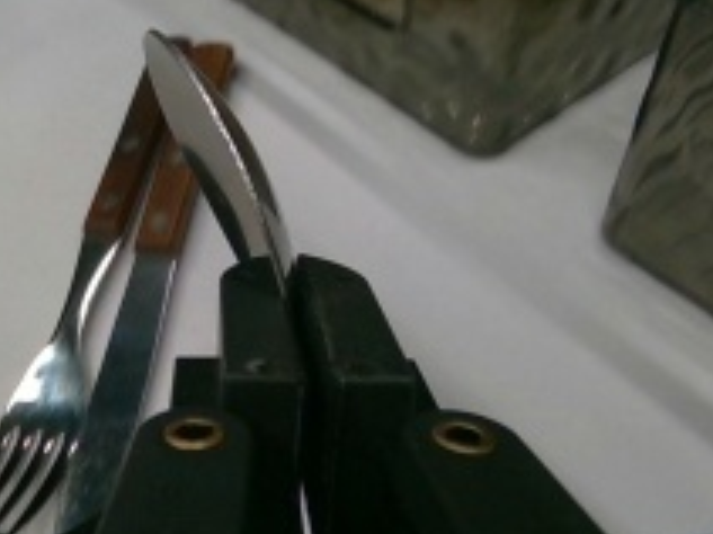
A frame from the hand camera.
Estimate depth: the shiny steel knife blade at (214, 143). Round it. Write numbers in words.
eleven centimetres
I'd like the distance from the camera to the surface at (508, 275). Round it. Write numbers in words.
twenty-one centimetres
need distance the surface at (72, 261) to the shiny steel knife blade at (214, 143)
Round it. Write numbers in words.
thirteen centimetres
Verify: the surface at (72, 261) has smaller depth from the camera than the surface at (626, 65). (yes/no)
yes
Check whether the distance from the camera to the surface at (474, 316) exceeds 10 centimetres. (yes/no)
yes
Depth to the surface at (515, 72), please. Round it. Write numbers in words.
twenty-two centimetres
